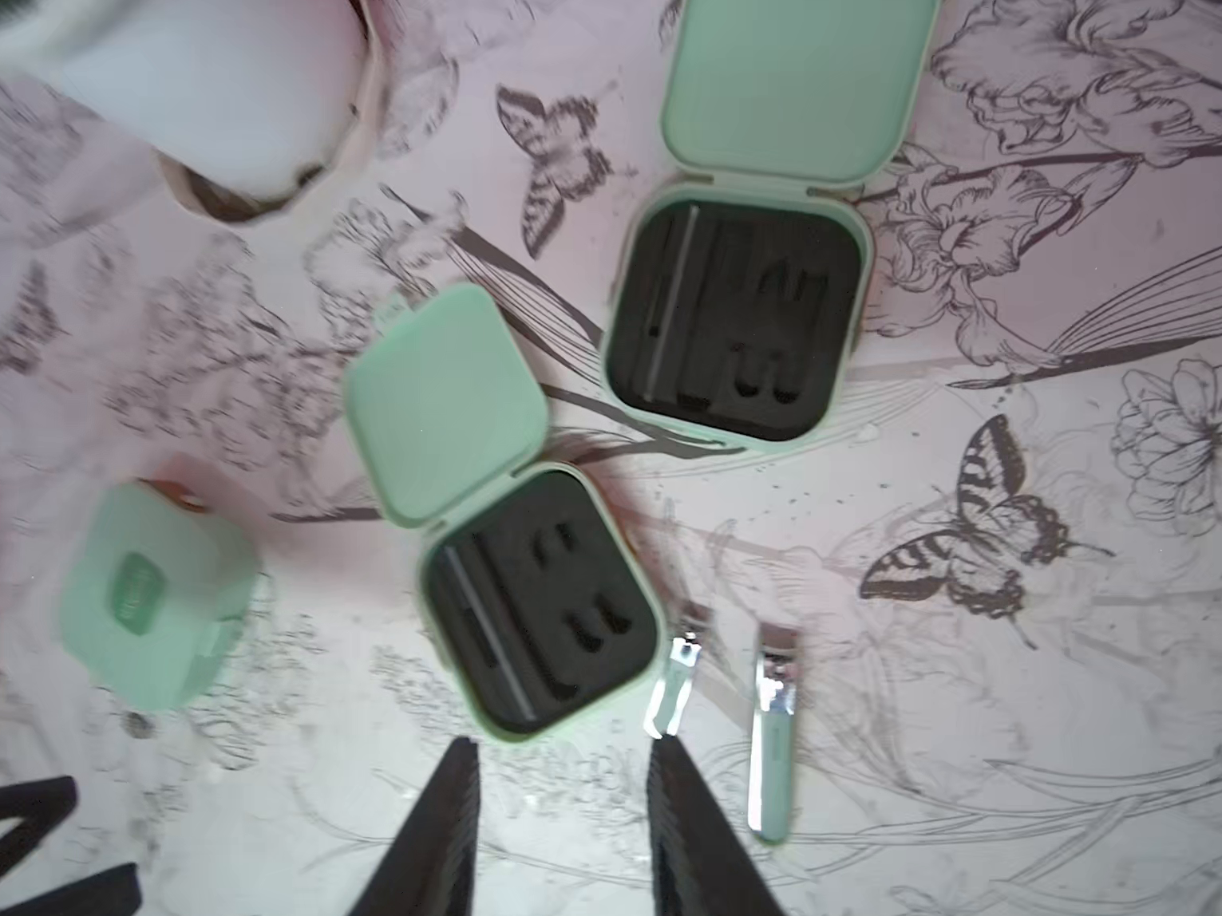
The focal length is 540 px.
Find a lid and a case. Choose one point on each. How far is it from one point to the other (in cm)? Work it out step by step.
Lid: at (443, 395), depth ≈ 30.1 cm
Case: at (539, 601), depth ≈ 26.5 cm
Offset across the image ≈ 11.3 cm
Depth offset = 30.1 − 26.5 = 3.6 cm
Distance = √(offset across the image² + depth offset²) = √(11.3² + 3.6²) = 11.9 cm
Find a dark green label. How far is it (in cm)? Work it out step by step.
Location: (140, 578)
Opposite edges: (122, 626), (149, 560)
Apparent size = √((149 − 122)² + (626 − 560)²) = 71 px
Actual size ≈ 4.1 cm
Depth = focal length × actual size ÷ apparent size = 540 × 4.1 ÷ 71 = 31.2 cm
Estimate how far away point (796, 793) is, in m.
0.24
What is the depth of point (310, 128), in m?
0.30
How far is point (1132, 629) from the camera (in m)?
0.21
